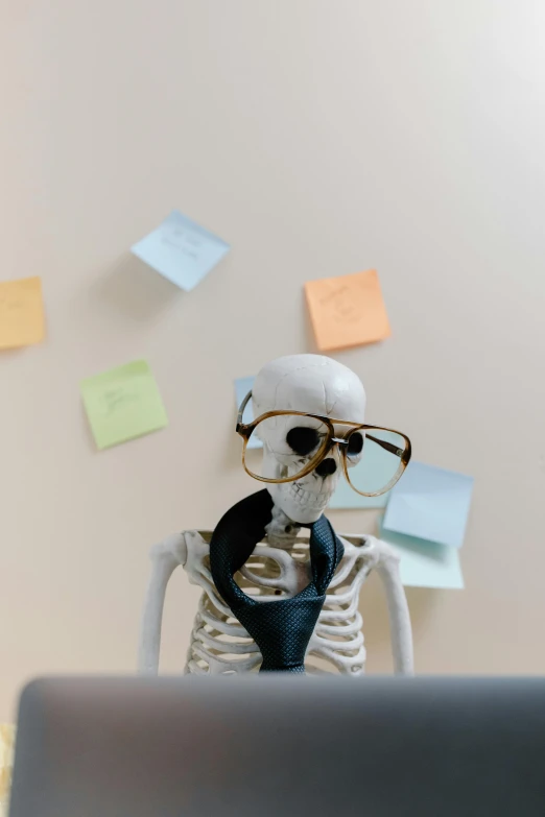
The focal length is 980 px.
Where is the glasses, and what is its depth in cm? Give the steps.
Pixel: (313, 448)
Endpoints: (238, 433), (407, 462)
Size in the image = √((407 − 238)² + (462 − 433)²) = 171 px
True size ≈ 13.6 cm
Depth = focal length × true size / size in the image = 980 × 13.6 / 171 = 77.9 cm
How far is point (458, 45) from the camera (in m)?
1.006
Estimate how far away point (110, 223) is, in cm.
100.4
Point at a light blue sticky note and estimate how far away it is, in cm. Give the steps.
Pixel: (181, 250)
Endpoints: (134, 244), (222, 257)
Size in the image = √((222 − 134)² + (257 − 244)²) = 89 px
True size ≈ 9.0 cm
Depth = focal length × true size / size in the image = 980 × 9.0 / 89 = 99.1 cm
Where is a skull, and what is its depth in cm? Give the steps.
Pixel: (302, 432)
Endpoints: (295, 522), (310, 355)
Size in the image = √((310 − 295)² + (522 − 355)²) = 168 px
True size ≈ 13.0 cm
Depth = focal length × true size / size in the image = 980 × 13.0 / 168 = 75.8 cm
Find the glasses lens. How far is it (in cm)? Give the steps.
Pixel: (285, 446)
Endpoints: (245, 464), (327, 427)
Size in the image = √((327 − 245)² + (464 − 427)²) = 90 px
True size ≈ 7.0 cm
Depth = focal length × true size / size in the image = 980 × 7.0 / 90 = 76.2 cm
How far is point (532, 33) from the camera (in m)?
1.005
